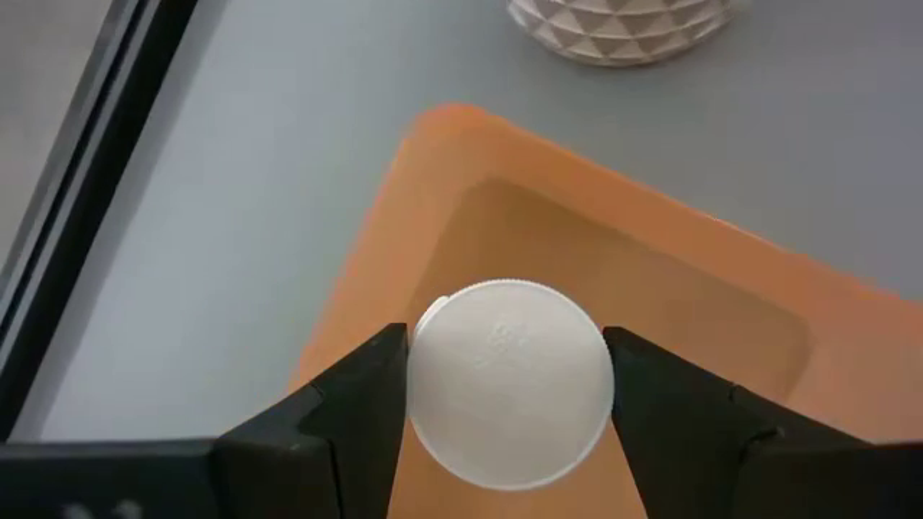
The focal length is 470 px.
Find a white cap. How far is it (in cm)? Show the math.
Pixel: (511, 384)
Edge pixels: (511, 280), (511, 489)
Apparent span = 489 − 280 = 209 px
Physical span ≈ 4.3 cm
Depth = focal length × physical span / apparent span = 470 × 4.3 / 209 = 9.7 cm
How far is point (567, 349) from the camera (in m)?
0.096
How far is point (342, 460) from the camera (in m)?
0.063
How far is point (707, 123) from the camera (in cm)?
20.1
